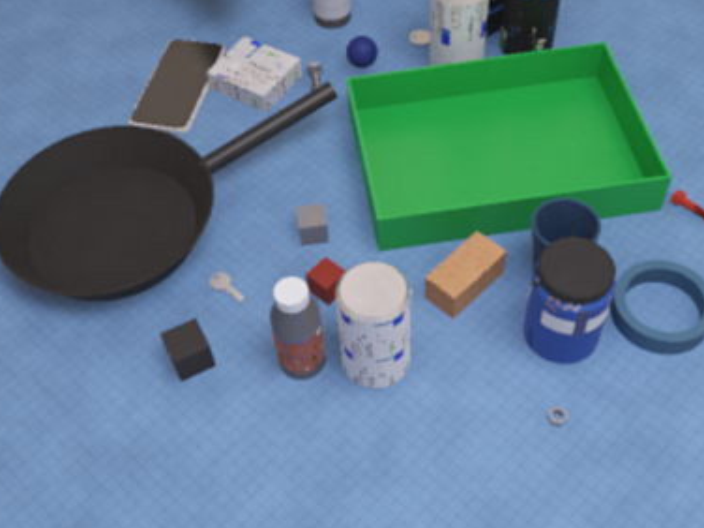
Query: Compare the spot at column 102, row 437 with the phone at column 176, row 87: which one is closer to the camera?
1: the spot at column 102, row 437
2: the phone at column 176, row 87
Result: 1
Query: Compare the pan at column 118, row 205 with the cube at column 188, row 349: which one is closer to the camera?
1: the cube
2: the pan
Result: 1
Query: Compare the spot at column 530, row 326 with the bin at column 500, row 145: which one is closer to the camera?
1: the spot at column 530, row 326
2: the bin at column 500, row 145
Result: 1
